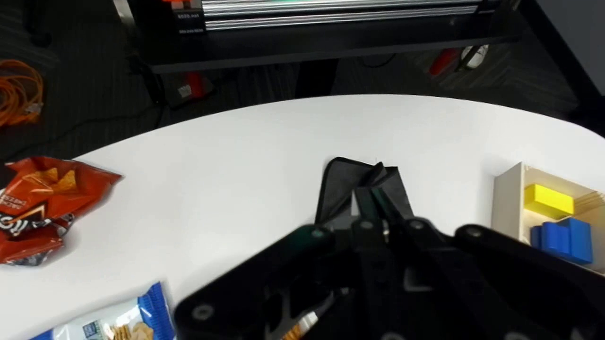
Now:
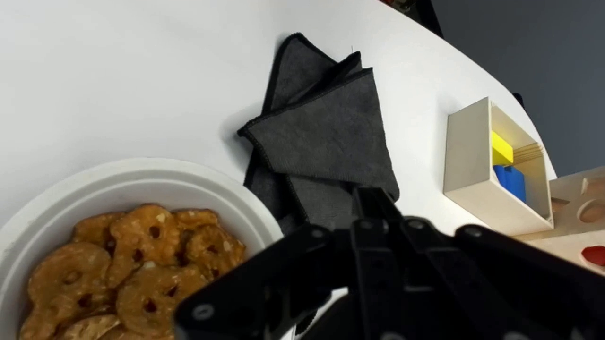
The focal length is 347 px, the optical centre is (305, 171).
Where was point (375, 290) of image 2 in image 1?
on the gripper
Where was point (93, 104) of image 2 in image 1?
[217, 242]
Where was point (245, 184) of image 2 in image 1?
hidden
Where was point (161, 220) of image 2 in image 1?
hidden
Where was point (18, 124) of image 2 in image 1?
[185, 262]
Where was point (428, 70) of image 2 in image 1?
[469, 141]
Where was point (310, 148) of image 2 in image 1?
hidden
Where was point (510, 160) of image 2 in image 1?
[569, 211]
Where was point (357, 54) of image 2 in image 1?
[380, 163]
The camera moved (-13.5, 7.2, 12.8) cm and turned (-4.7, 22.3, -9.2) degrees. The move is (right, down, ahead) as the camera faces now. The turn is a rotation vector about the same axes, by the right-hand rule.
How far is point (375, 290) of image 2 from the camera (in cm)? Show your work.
In image 1: it moves with the camera, so can't triangulate
Depth by eye: about 8.6 cm
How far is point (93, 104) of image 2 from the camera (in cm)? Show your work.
In image 1: (217, 242)
Lens distortion: small
With the camera's turn undone = (217, 242) rotated by (4.7, -22.3, 9.2) degrees = (40, 194)
Parallax in y = 194 - 104 = 90 px
Pixels from centre = 194 - 171 = 23 px
Depth = (focal length * move down - pixels from centre * move ahead) / parallax = (347 * 7.2 - 23 * 12.8) / 90 = (2498.4 - 294.4) / 90 = 2204 / 90 = 24.5 cm
